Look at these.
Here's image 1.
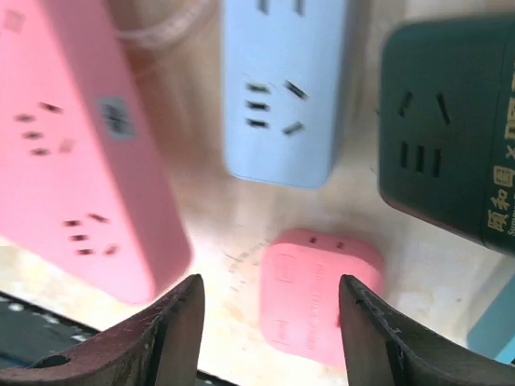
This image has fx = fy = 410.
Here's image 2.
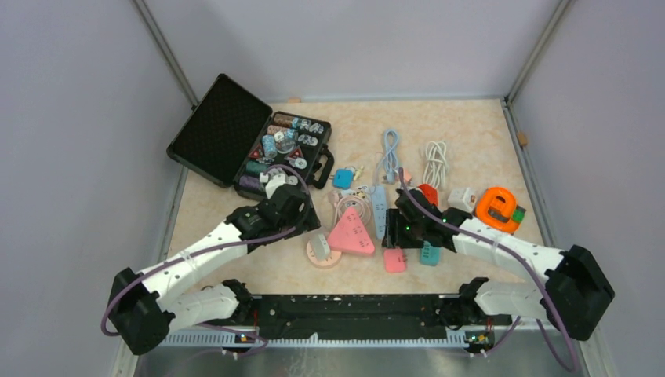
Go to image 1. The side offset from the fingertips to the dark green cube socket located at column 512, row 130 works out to 5 cm right.
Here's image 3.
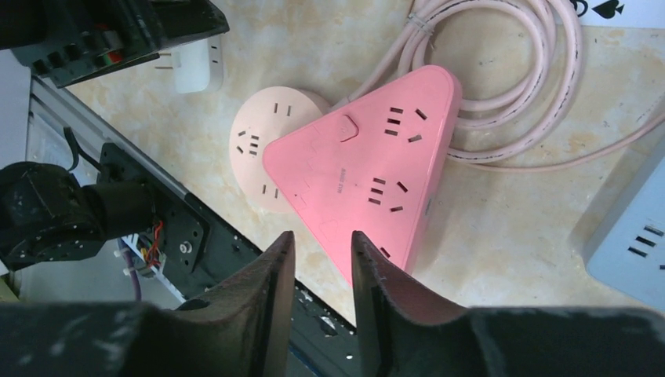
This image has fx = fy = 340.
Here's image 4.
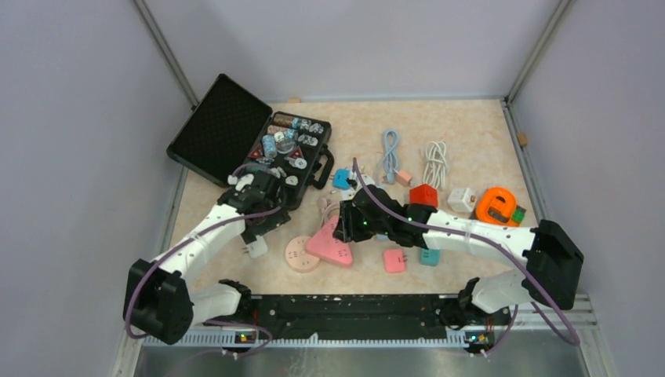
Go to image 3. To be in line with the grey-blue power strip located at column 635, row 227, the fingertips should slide 16 cm right.
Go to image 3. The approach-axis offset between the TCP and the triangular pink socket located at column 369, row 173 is 6 cm.
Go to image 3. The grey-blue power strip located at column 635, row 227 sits 17 cm from the camera.
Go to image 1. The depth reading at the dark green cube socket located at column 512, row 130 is 9 cm.
